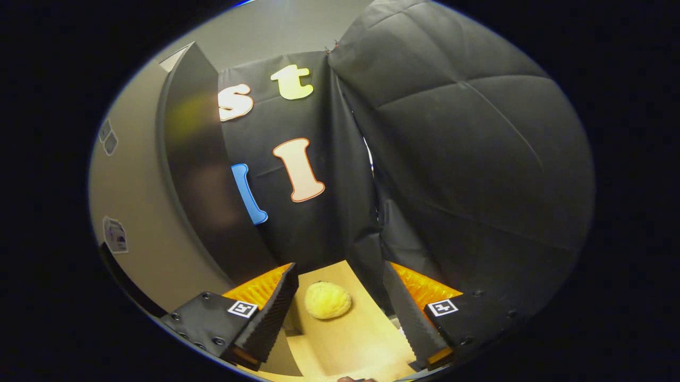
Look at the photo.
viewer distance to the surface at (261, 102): 24.9 cm
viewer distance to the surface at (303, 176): 29.2 cm
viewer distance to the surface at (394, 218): 31.1 cm
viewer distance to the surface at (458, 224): 17.0 cm
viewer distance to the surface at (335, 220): 32.8 cm
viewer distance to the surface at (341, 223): 33.3 cm
